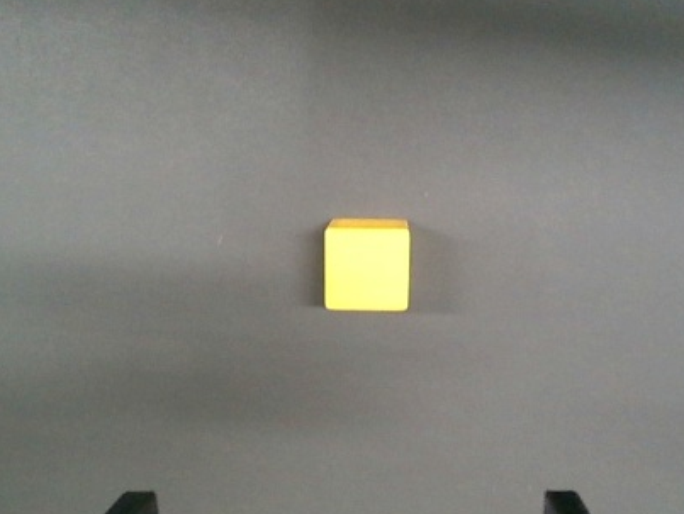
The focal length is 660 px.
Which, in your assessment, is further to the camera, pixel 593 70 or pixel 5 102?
pixel 5 102

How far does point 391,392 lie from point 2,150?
30.6 centimetres

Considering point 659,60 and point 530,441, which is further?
point 530,441

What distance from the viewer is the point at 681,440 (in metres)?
0.448

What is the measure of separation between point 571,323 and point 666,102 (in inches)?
6.14

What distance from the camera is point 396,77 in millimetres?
421

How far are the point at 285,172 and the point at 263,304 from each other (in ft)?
0.298

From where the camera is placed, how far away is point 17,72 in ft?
1.432

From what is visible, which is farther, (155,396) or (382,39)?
(155,396)

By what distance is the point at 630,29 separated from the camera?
407 mm

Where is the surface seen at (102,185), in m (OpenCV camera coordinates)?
(-0.157, -0.047, 0.445)

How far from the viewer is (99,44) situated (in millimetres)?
430

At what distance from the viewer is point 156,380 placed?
18.32 inches

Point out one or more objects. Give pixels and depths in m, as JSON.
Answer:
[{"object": "block", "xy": [367, 263], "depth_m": 0.390}]

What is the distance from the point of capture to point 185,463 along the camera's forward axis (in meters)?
0.475

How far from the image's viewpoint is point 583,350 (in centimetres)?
44.2

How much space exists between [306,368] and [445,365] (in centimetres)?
9.7

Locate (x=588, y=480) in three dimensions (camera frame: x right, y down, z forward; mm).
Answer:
(178, 162, 457)
